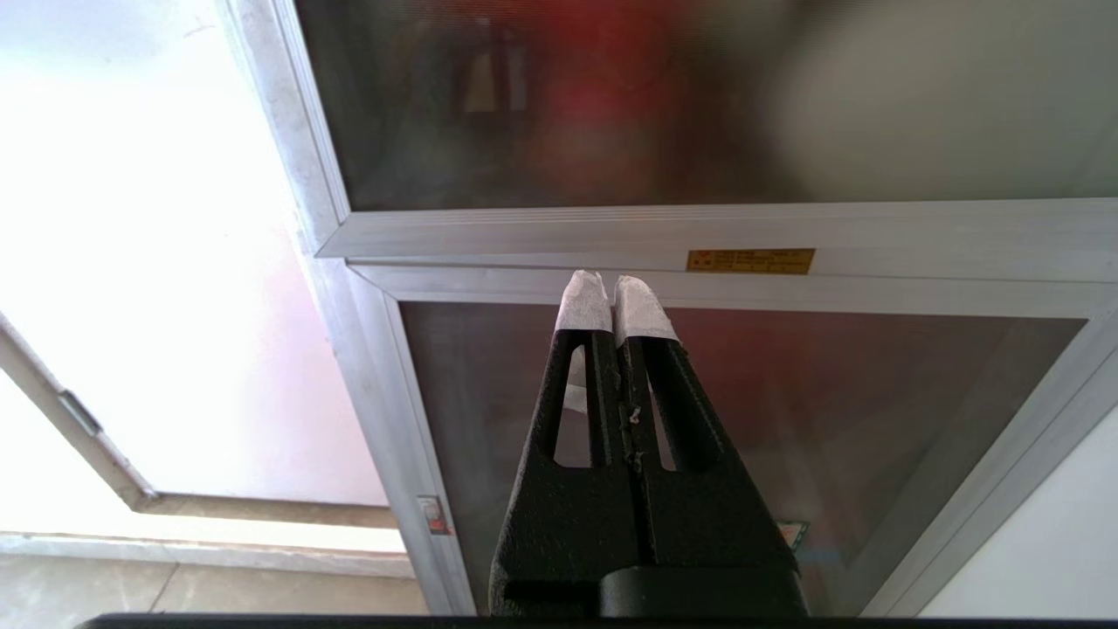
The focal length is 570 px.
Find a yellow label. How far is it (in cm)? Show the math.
Pixel: (731, 260)
Edge pixels: (687, 263), (811, 261)
Apparent size = sqrt((811 - 687)^2 + (263 - 261)^2) = 124 px
Physical size ≈ 8.4 cm
Depth = focal length * physical size / apparent size = 570 * 8.4 / 124 = 38.6 cm
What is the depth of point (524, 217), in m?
0.390
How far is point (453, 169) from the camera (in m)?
0.373
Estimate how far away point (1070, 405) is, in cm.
45.7
